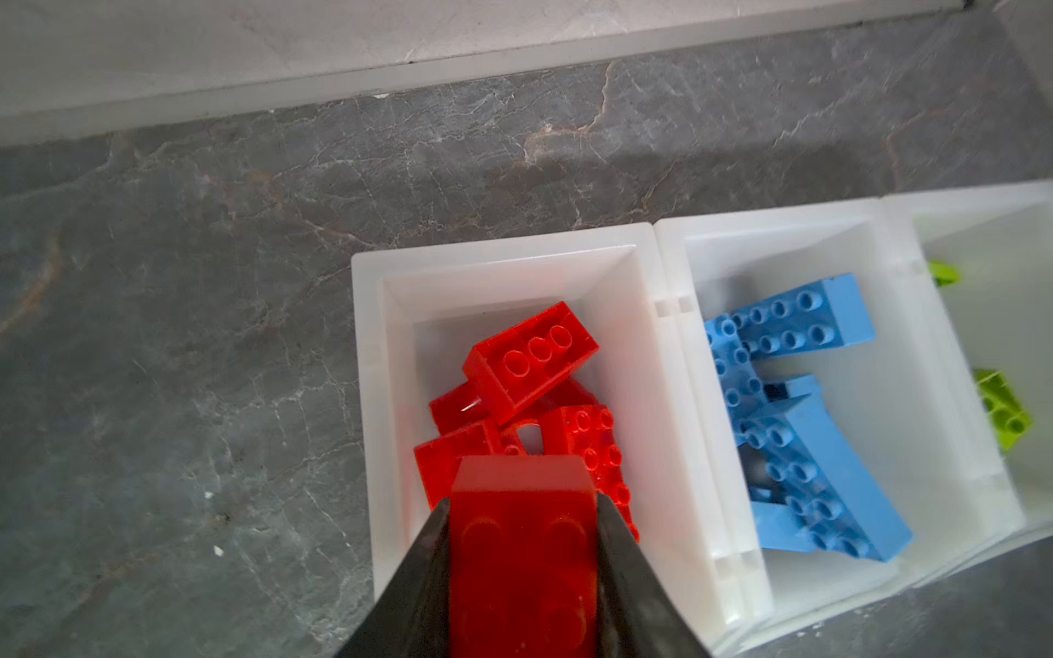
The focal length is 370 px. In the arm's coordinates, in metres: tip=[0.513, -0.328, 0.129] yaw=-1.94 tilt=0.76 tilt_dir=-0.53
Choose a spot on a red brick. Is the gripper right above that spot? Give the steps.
Red brick: at (522, 569)
Going straight down, the gripper lands at: (522, 525)
Gap right in the image ≈ -0.003 m
Gap up in the image ≈ -0.003 m
Image right, in the arm's axes = (cos(yaw), sin(yaw)) = (cos(-1.94), sin(-1.94)) = (-0.361, -0.933)
Image up, in the arm's axes = (-sin(yaw), cos(yaw)) = (0.933, -0.361)
Move = gap right × image right + gap up × image up = -0.003 × (-0.361, -0.933) + (-0.003) × (0.933, -0.361) = (-0.002, 0.004) m
New position = tip + move = (0.513, -0.328) + (-0.002, 0.004) = (0.511, -0.324) m
Distance to move = √((-0.002)² + 0.004²) = 0.004 m
Lined up (within 0.02 m)? 0.004 < 0.02, so yes
